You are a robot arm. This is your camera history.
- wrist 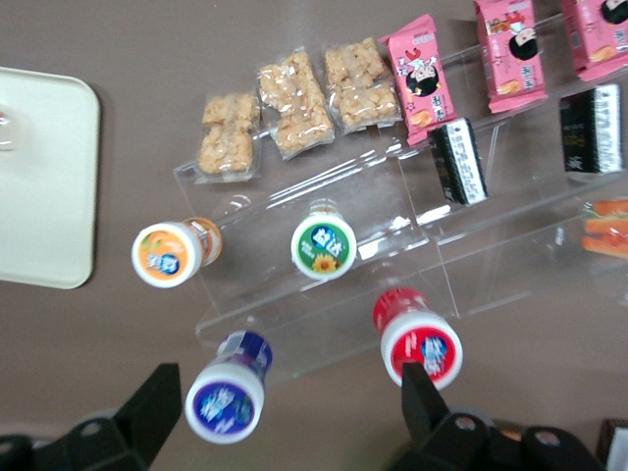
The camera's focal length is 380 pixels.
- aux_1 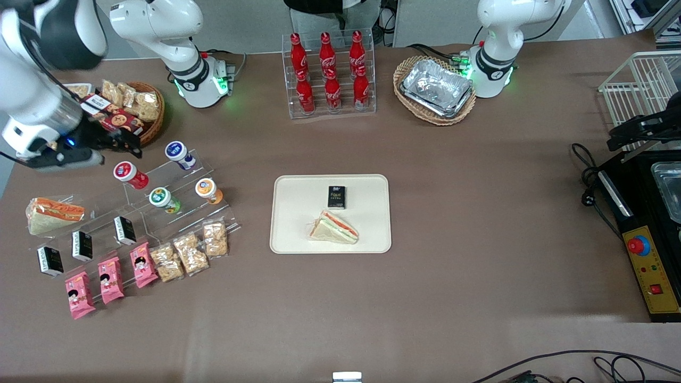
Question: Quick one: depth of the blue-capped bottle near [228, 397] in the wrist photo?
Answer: 26.7 centimetres

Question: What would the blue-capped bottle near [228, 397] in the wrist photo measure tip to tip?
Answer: 9.5 centimetres

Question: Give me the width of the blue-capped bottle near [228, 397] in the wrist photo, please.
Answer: 5.3 centimetres

